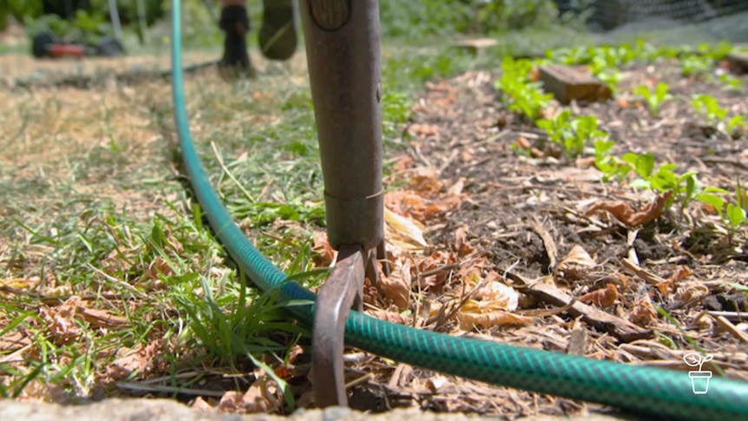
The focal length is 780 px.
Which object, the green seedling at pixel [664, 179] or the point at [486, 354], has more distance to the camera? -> green seedling at pixel [664, 179]
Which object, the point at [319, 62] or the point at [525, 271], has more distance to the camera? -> point at [525, 271]
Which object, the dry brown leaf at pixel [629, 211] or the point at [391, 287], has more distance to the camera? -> dry brown leaf at pixel [629, 211]
